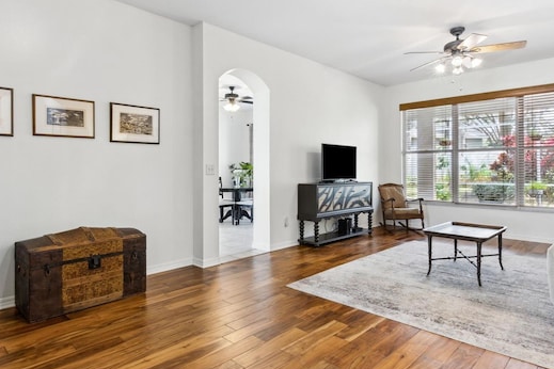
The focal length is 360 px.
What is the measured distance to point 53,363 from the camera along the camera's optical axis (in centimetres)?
205

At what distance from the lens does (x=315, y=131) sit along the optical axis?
570 centimetres

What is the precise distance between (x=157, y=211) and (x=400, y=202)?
4.68 m

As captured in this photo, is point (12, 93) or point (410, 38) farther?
point (410, 38)

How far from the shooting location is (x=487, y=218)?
6.23 metres

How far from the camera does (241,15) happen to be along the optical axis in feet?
12.7

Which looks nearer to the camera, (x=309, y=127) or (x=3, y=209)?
(x=3, y=209)

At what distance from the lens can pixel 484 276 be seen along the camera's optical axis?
3877 mm

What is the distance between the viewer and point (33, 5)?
293 cm

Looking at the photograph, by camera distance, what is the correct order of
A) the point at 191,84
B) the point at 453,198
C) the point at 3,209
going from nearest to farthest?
the point at 3,209, the point at 191,84, the point at 453,198

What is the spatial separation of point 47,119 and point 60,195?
68cm

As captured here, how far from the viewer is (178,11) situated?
3.73 m

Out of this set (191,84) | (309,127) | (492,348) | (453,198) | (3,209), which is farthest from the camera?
(453,198)

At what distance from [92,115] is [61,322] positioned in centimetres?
185

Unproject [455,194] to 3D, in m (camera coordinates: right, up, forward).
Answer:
(3.17, -0.17, 6.60)

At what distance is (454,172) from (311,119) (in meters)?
2.93

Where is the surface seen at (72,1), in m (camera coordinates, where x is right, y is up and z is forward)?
(-1.89, 1.69, 3.15)

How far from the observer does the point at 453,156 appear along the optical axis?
662cm

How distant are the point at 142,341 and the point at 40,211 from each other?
1573 millimetres

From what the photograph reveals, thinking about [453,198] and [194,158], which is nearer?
[194,158]

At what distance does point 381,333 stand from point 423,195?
4949mm

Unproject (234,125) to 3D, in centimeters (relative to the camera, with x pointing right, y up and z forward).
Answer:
(-118, 162, 966)

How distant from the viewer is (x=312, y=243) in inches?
206
